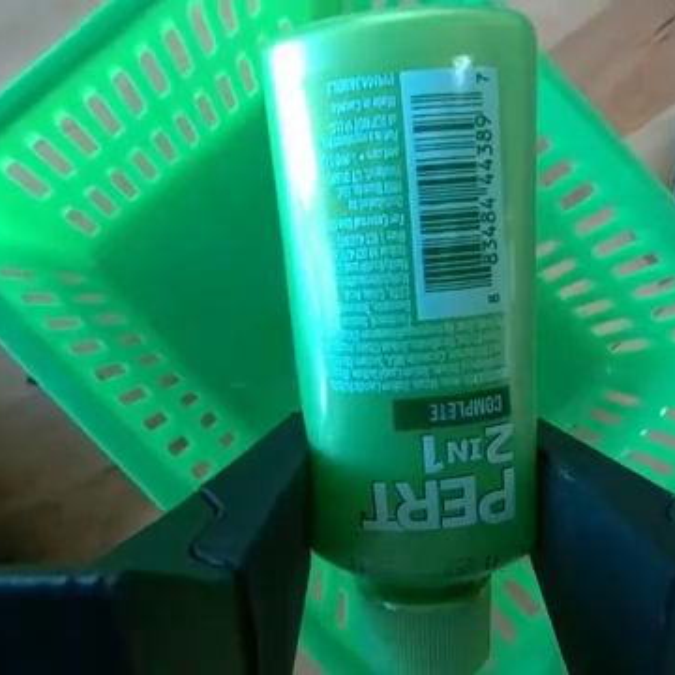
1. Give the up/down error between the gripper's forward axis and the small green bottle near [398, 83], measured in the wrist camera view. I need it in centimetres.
Offset is 6.0cm up.
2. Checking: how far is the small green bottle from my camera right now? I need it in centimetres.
It's 7.1cm away.
